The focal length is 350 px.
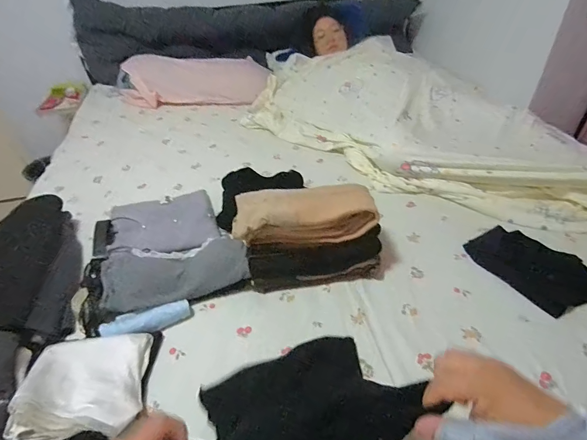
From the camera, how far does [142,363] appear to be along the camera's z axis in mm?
604

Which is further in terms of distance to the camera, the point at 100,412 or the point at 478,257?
the point at 478,257

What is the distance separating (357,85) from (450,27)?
78.4 cm

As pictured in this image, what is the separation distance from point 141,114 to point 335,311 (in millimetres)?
1316

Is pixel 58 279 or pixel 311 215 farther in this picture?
pixel 58 279

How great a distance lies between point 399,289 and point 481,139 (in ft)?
1.987

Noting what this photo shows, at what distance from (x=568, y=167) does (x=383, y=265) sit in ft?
1.742

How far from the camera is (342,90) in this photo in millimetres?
1378

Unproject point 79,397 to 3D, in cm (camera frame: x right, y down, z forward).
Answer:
(-33.3, 27.7, 55.6)

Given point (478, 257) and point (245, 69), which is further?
point (245, 69)

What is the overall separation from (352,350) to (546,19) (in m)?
1.360

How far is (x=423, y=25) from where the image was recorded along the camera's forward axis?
6.069ft

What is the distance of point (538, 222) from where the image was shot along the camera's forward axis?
33.38 inches

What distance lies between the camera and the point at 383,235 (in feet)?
2.934

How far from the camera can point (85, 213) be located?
1.012m

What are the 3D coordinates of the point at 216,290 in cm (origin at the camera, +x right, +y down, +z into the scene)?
(-16.4, 15.1, 74.6)

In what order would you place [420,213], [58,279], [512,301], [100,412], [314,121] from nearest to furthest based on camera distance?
[100,412] → [512,301] → [58,279] → [420,213] → [314,121]

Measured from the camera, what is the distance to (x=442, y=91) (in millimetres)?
1284

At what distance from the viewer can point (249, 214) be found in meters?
0.721

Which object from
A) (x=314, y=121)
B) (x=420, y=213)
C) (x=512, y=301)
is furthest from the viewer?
(x=314, y=121)

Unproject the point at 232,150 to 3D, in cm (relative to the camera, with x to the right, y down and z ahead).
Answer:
(-22.6, -25.9, 129.3)

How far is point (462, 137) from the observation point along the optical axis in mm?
1066

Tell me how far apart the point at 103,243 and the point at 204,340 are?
0.379 m
